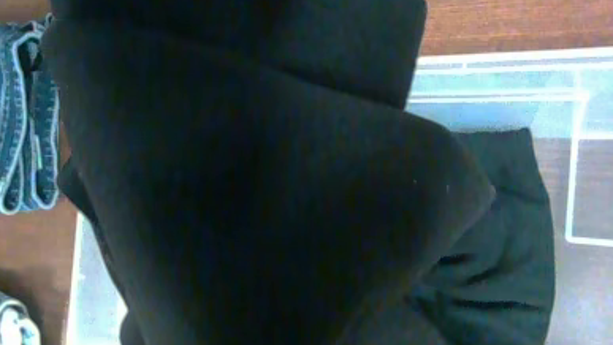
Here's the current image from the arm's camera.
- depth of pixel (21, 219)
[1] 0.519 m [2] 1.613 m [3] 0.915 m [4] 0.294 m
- 1
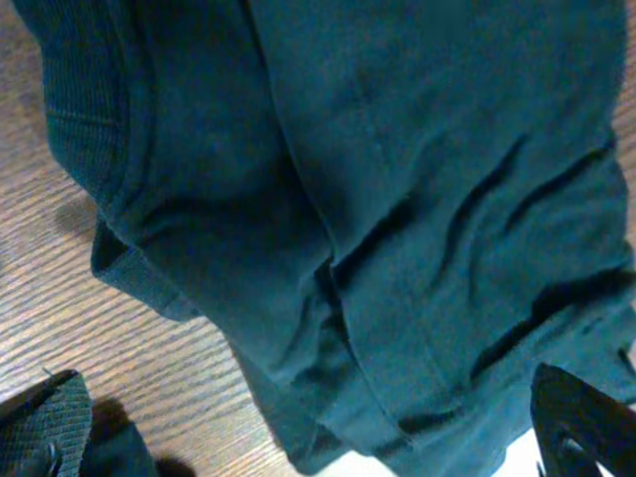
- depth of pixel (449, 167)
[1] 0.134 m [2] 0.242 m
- 1
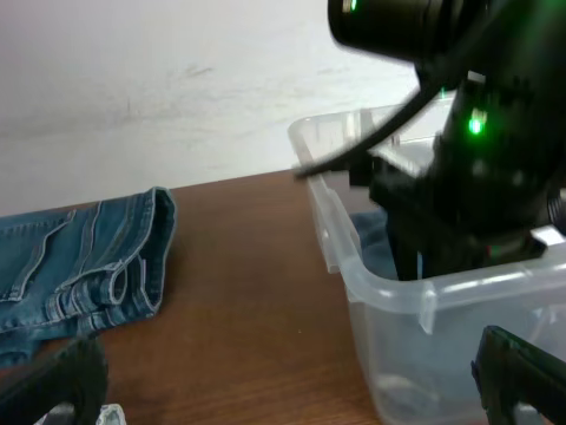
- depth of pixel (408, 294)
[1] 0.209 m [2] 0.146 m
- 2
